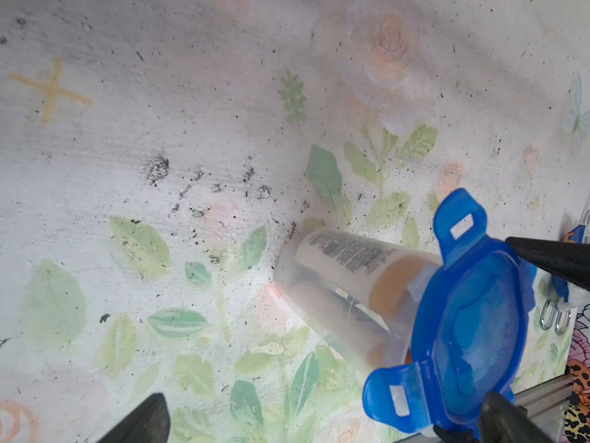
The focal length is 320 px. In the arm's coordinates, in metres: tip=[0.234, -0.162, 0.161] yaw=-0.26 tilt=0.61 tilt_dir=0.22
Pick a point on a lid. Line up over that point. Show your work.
Lid: at (478, 302)
Spot straight below the gripper: (209, 268)
Error right in the image ≈ 0.089 m
Error up in the image ≈ 0.008 m, ignoring height (the point only appears below the landing spot because of the viewpoint)
Image right, in the arm's axes = (cos(yaw), sin(yaw)) = (cos(-0.26), sin(-0.26)) = (0.966, -0.257)
Image up, in the arm's axes = (-sin(yaw), cos(yaw)) = (0.257, 0.966)
Move = error right · image right + error up · image up = 0.089 · (0.966, -0.257) + 0.008 · (0.257, 0.966) = (0.088, -0.015) m
Goal = tip + move = (0.234, -0.162) + (0.088, -0.015) = (0.322, -0.177) m
Distance to move = √(0.088² + (-0.015)²) = 0.089 m
Lined up already (within 0.02 m)? 0.089 ≥ 0.02, so no
